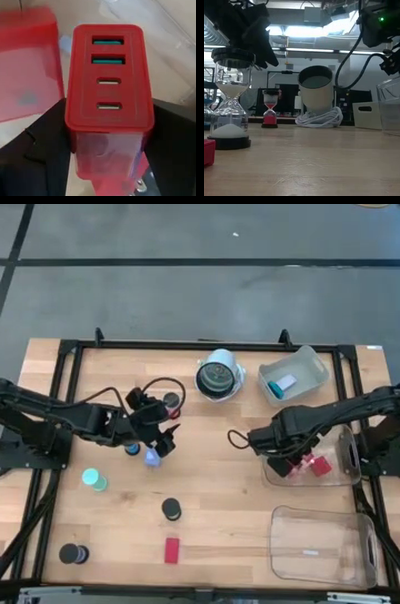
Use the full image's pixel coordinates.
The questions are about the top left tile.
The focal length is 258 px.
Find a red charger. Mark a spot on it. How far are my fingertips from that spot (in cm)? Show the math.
Where the fingertips would meet: at (107, 110), depth ≈ 10.9 cm
Red charger: at (107, 94), depth ≈ 8.4 cm
Forward = object depth − fingertip depth = 8.4 − 10.9 = -2.5 cm
Right of the fingertips ≈ -0.2 cm
Down from the fingertips ≈ -0.9 cm
Straight-line distance = √(forward² + right² + down²) = √((-2.5)² + (-0.2)² + (-0.9)²) = 2.7 cm
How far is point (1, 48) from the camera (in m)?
0.124
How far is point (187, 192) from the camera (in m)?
0.065
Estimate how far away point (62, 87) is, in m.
0.147
